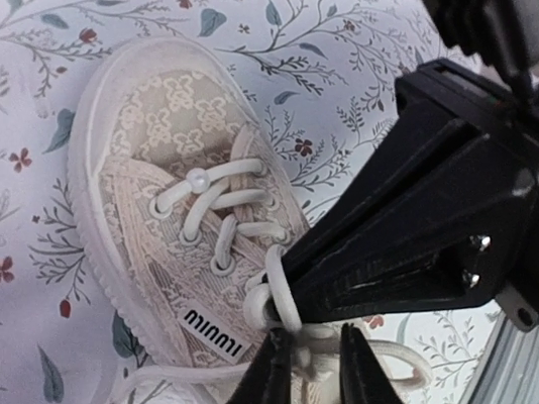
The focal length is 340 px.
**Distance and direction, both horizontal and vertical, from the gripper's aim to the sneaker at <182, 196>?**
4.9 cm left, then 2.6 cm up.

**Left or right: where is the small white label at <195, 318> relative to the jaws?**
Left.

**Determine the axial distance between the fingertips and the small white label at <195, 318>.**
Approx. 0.8 cm.

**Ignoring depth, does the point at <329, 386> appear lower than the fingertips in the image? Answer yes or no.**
Yes.

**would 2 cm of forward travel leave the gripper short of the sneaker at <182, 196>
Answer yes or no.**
Yes.

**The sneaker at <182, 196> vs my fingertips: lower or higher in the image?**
Higher.

